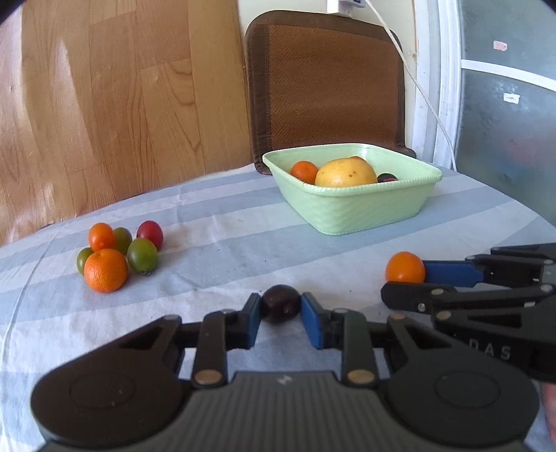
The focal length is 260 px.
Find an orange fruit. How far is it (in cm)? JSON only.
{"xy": [105, 272], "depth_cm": 17.1}
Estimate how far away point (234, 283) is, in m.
0.19
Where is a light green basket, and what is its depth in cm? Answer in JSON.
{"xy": [350, 209], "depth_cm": 21.8}
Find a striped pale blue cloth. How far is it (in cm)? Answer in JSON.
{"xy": [236, 240], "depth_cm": 24.4}
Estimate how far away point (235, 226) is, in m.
0.27
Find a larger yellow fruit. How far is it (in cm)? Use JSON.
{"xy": [348, 171], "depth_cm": 22.7}
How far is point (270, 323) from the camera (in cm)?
15.4
